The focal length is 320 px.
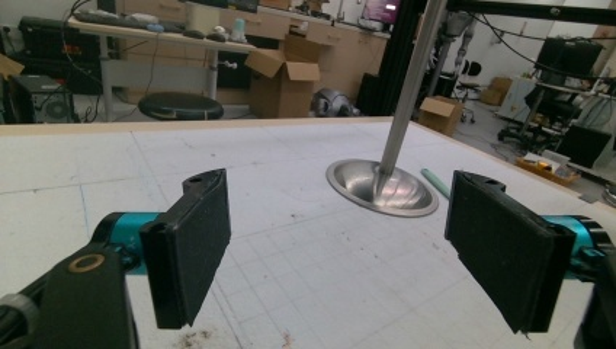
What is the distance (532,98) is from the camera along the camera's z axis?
3383 mm

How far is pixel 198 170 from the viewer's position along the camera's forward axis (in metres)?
0.367

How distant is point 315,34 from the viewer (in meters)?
2.777

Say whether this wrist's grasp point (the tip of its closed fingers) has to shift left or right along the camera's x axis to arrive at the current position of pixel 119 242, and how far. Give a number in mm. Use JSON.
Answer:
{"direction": "left", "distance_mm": 54}

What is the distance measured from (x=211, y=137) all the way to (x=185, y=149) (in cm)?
5.9

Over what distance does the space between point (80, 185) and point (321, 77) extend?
2912 millimetres

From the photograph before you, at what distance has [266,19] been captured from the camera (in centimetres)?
248.9

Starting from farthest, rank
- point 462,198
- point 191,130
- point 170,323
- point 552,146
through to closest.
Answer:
point 552,146 → point 191,130 → point 462,198 → point 170,323

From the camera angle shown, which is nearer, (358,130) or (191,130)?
(191,130)

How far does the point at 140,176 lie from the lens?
1.089 feet

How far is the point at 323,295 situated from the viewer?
0.766 ft

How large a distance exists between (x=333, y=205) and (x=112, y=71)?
2.071 m

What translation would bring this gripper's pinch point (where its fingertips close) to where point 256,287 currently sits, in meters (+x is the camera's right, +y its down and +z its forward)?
(-0.047, 0.075, 0.116)

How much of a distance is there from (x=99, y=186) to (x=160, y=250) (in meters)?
0.292

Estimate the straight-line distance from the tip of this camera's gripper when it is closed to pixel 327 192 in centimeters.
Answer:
26.4

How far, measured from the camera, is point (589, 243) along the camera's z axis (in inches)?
2.72

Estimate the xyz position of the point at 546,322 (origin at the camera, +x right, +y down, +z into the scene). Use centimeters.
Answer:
(5.1, 3.2, 6.7)

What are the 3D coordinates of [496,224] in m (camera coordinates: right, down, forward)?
(0.047, 0.012, 0.078)

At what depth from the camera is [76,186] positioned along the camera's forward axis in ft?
0.971

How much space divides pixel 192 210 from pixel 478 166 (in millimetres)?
600

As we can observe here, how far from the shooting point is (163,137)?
43.1 cm

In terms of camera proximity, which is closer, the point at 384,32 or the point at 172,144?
the point at 172,144

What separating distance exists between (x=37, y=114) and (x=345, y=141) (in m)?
1.528

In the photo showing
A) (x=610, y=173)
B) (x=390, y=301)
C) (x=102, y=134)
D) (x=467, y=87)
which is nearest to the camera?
(x=390, y=301)

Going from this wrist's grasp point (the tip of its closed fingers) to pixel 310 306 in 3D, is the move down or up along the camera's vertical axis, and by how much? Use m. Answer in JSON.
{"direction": "down", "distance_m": 0.086}

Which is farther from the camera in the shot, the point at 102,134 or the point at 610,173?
the point at 610,173

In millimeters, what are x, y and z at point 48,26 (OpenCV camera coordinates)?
(-1738, -987, 2097)
